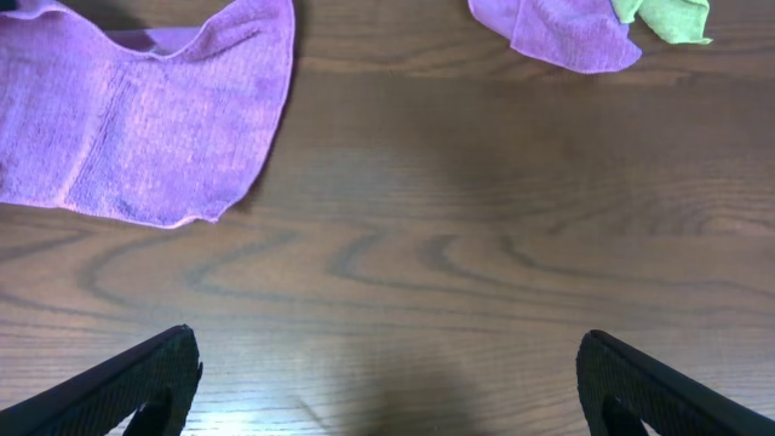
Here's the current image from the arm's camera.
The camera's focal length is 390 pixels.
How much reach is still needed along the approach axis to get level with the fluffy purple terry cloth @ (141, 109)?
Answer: 0.339 meters
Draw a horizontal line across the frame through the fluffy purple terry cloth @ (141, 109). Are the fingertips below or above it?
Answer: below
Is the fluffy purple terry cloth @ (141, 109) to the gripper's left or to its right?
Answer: left
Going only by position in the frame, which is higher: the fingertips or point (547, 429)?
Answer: the fingertips
